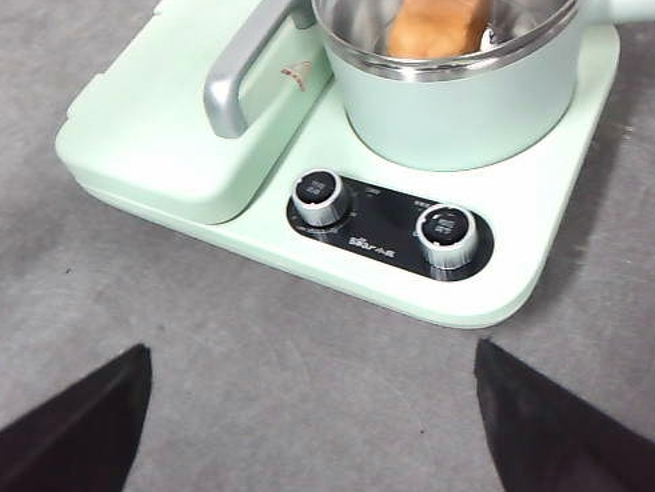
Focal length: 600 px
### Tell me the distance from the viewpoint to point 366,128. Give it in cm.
39.3cm

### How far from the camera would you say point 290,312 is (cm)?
42.4cm

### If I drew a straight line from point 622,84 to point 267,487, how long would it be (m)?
0.381m

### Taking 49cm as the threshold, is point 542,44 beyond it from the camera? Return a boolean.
false

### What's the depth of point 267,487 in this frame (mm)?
365mm

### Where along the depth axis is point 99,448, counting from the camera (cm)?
9.9cm

